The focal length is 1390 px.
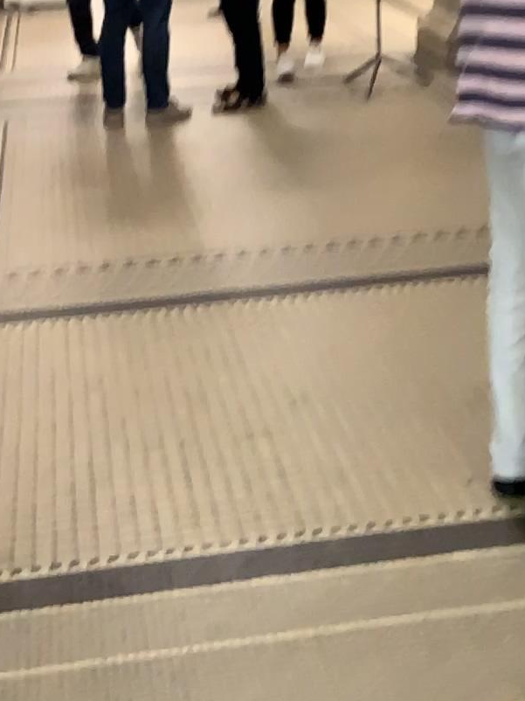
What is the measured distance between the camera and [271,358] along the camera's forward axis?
3940 mm

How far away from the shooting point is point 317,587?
283 centimetres

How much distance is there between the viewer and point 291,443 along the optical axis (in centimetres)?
344

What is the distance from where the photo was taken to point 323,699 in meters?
2.49

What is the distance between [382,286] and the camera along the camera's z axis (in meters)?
4.44

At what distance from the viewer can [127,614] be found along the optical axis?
9.14 ft

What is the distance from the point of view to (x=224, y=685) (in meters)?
2.54

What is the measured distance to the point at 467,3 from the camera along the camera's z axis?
2.64m

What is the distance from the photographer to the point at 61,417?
3663 millimetres
